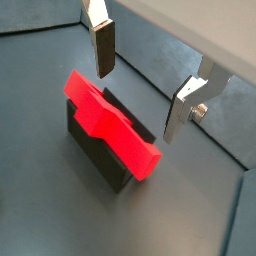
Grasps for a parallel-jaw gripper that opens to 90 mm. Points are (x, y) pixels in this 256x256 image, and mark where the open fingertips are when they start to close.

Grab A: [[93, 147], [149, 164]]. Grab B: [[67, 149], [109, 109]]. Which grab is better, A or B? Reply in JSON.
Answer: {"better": "B", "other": "too_narrow"}

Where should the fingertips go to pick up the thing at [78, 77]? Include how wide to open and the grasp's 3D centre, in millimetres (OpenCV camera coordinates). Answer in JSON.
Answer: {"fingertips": [[73, 144], [104, 91]], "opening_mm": 90, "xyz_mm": [-45, -15, 209]}

